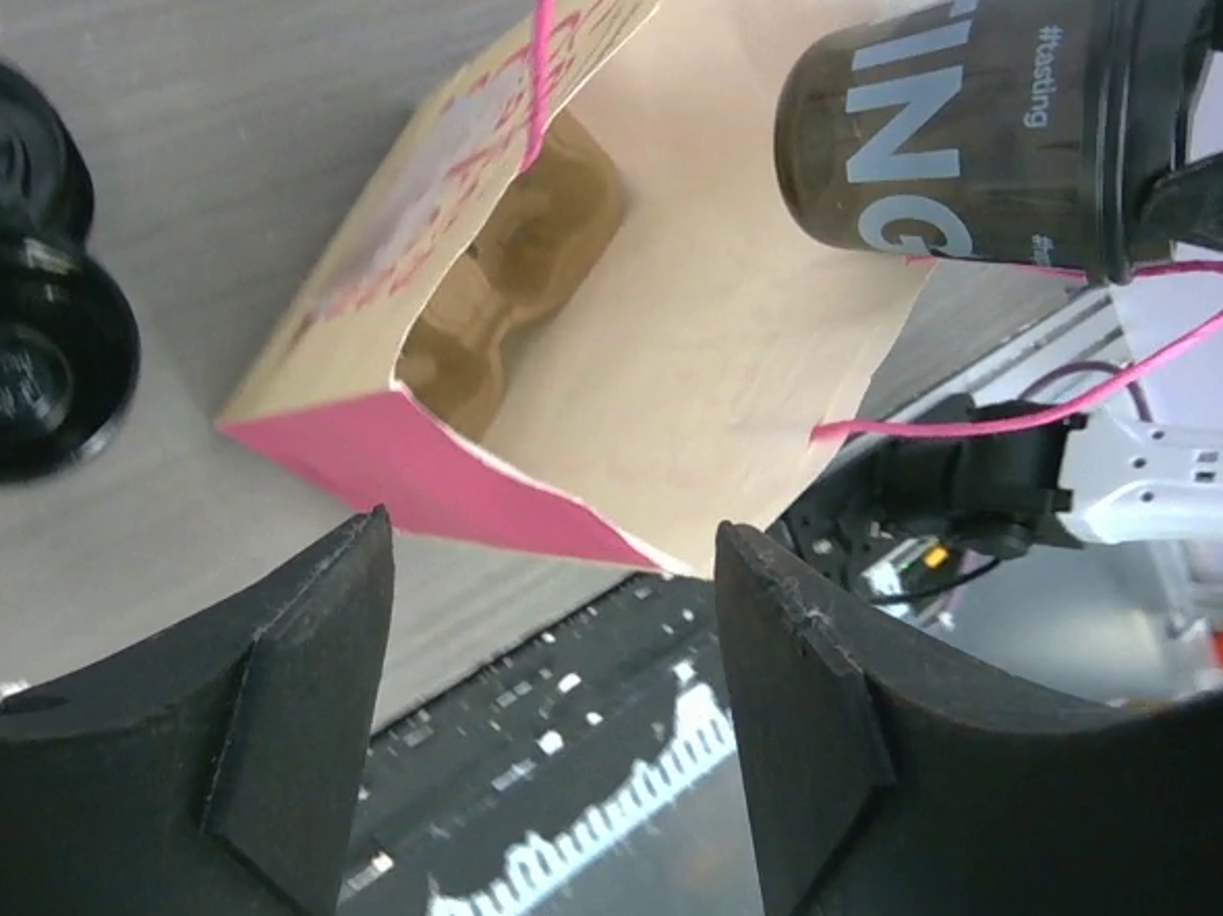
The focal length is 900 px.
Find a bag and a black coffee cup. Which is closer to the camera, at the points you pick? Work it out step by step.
Bag: at (575, 336), depth ≈ 43.3 cm
Black coffee cup: at (983, 115), depth ≈ 22.1 cm
Compare the depths: 22.1 < 43.3
Answer: black coffee cup
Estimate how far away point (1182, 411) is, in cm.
76.2
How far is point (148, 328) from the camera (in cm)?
42.6
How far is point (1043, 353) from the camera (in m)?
0.72
